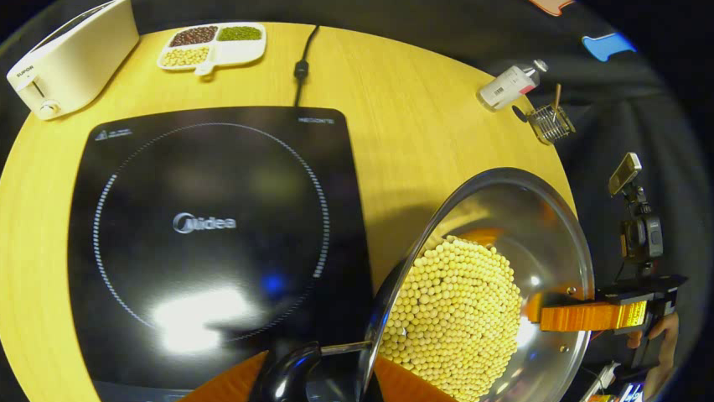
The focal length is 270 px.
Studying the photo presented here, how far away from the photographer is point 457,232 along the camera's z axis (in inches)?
7.84

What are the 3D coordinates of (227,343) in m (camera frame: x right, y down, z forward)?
(-0.093, 0.116, 0.152)

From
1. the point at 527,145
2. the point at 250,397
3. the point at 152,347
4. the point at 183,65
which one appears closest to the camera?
the point at 250,397

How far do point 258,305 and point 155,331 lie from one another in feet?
0.29

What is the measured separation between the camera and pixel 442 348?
0.557 feet

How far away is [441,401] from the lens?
0.07 m

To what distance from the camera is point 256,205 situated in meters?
0.21

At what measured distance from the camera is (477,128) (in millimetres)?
447

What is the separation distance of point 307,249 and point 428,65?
48.8 cm

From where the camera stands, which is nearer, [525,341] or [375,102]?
[525,341]

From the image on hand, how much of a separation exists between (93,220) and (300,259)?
191mm

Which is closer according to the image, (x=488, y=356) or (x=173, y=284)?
(x=173, y=284)

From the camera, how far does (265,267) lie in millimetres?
188

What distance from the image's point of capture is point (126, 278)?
140 millimetres

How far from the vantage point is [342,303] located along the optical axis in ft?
0.66

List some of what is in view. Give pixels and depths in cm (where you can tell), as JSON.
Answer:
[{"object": "yellow table", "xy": [416, 105], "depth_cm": 40.2}, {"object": "steel pot", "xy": [518, 214], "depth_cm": 19.2}, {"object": "black induction cooktop", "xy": [206, 222], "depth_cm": 18.4}, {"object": "white appliance", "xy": [73, 56]}, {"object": "small wire basket", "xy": [551, 123]}]

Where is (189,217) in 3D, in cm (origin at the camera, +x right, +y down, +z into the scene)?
(-13.0, 1.0, 18.1)

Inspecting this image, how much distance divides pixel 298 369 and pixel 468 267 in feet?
0.53
